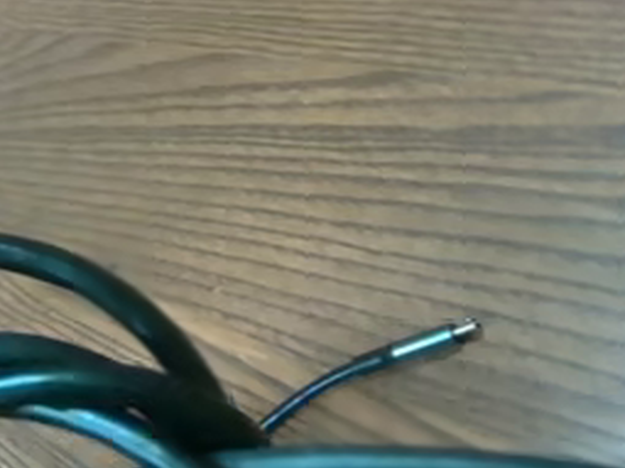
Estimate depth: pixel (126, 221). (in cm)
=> About 36.6 centimeters.
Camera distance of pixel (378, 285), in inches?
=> About 11.1 inches.
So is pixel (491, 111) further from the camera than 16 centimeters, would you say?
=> Yes.
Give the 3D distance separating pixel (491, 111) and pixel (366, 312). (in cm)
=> About 8.5 centimeters.
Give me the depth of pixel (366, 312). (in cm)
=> About 27.9 centimeters.
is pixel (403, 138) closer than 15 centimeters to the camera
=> No.
